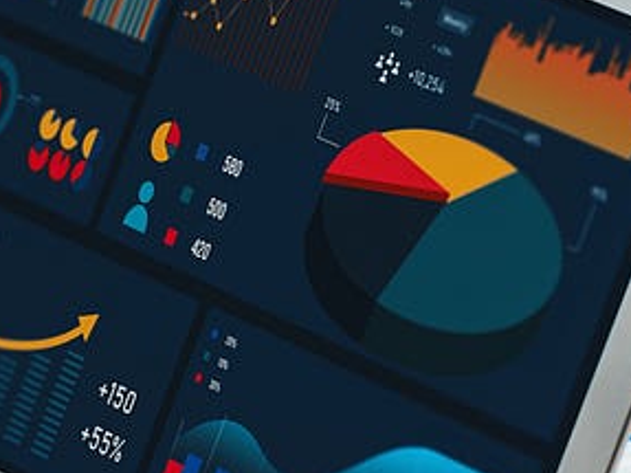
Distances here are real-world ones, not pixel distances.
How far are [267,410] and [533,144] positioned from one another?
0.38 feet

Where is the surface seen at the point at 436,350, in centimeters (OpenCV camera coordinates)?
(4, 3, 77)

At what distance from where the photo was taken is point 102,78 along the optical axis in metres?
0.83

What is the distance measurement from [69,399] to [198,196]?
0.08m

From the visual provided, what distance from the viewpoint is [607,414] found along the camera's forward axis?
735 millimetres

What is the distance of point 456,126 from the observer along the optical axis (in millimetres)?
763

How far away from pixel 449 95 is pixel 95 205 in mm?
132

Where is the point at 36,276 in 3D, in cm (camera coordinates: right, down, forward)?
(-9, 1, 84)

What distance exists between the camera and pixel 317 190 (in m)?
0.79

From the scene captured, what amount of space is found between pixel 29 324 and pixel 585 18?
0.70 feet

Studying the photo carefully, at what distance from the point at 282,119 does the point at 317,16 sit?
1.3 inches

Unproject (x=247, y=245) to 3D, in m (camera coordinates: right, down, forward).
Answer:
(-0.02, 0.00, 0.80)

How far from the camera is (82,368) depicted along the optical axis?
0.83 meters

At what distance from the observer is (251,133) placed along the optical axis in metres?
0.80

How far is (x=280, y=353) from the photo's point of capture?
792 millimetres

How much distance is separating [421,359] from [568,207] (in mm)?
65

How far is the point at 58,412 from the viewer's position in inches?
32.8

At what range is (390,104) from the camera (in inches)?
30.6
